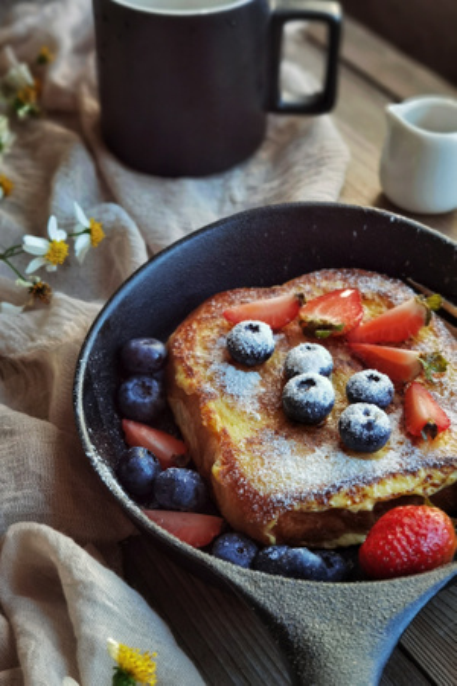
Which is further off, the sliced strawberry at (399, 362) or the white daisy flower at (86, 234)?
white daisy flower

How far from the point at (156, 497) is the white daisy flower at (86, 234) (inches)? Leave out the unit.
4.9

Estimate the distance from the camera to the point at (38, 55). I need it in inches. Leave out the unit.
22.8

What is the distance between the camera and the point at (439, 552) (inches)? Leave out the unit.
13.9

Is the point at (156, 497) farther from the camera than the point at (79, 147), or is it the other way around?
point at (79, 147)

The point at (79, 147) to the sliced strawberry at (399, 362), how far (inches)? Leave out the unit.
7.4

